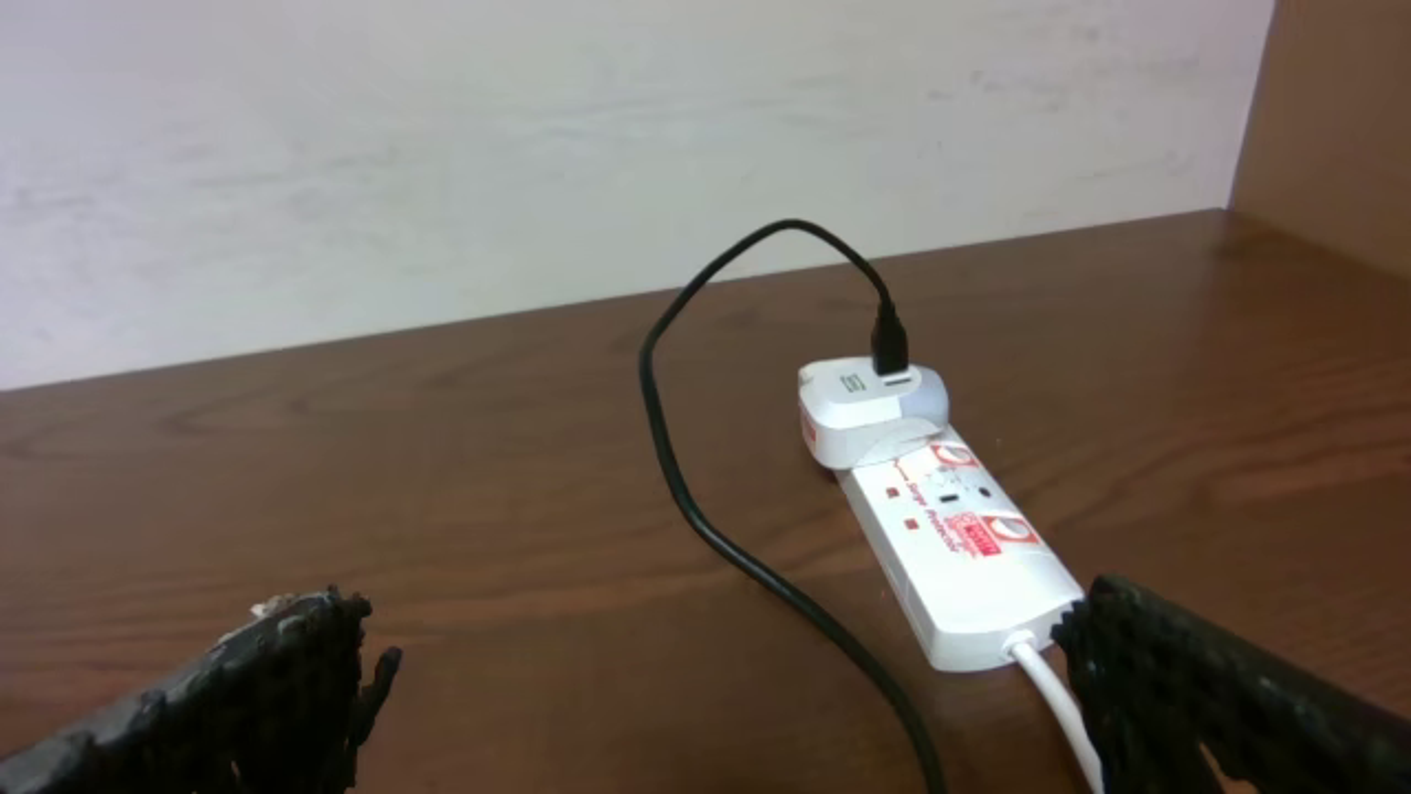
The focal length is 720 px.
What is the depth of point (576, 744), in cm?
26.4
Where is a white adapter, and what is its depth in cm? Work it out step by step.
Position in the image: (874, 415)
Edges: (804, 418), (948, 402)
Size in the image = √((948 − 804)² + (418 − 402)²) = 145 px
Actual size ≈ 7.0 cm
Depth = focal length × actual size / size in the image = 720 × 7.0 / 145 = 34.8 cm
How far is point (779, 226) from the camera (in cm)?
59.8
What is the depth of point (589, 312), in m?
0.596
